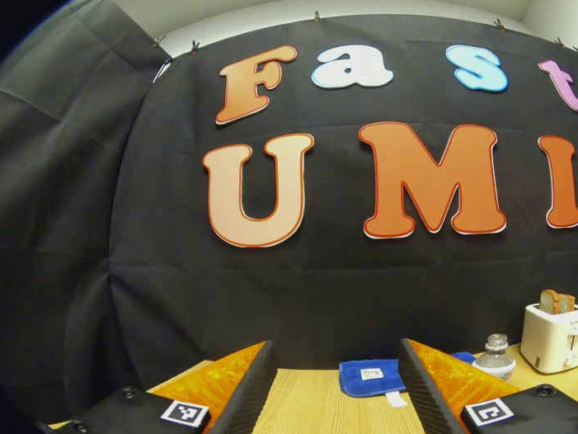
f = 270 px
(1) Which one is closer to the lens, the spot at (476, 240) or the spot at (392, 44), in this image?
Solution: the spot at (476, 240)
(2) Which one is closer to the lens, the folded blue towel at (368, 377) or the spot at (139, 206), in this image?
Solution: the folded blue towel at (368, 377)
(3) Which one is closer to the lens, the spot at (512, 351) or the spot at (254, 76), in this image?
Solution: the spot at (512, 351)
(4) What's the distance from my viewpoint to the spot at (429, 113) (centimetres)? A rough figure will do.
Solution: around 55 cm
